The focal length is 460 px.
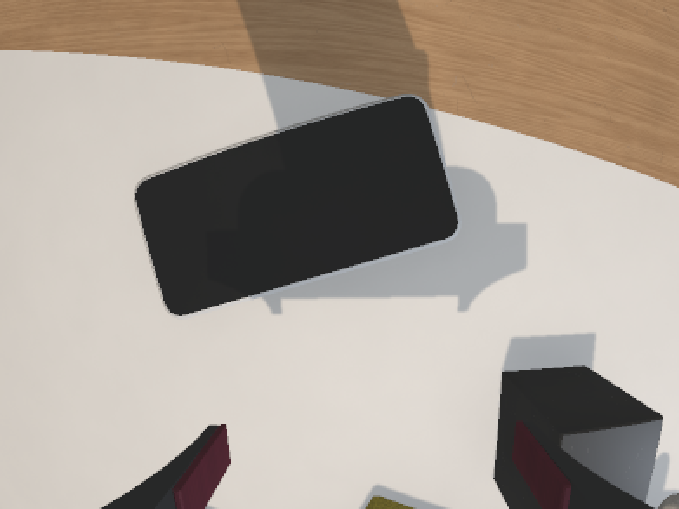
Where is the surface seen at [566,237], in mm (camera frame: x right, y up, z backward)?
(117, 9, -219)

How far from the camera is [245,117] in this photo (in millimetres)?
223

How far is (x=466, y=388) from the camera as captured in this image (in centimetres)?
22.7

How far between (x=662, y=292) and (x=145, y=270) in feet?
0.940

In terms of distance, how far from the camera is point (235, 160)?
217 millimetres

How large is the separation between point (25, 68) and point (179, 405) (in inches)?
8.82

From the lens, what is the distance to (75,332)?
0.773 ft

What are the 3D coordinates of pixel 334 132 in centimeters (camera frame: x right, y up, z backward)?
(-0.3, 5.7, -21.4)

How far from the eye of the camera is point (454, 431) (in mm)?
229

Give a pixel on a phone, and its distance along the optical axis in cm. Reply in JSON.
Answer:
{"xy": [297, 205], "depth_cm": 21.7}

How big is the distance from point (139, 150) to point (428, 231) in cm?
15.5

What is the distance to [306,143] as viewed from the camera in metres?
0.214

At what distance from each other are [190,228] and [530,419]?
7.13 inches

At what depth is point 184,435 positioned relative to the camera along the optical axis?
23.6 centimetres

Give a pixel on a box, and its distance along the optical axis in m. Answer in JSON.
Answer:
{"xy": [584, 431], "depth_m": 0.147}

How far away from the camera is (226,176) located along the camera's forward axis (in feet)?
0.713
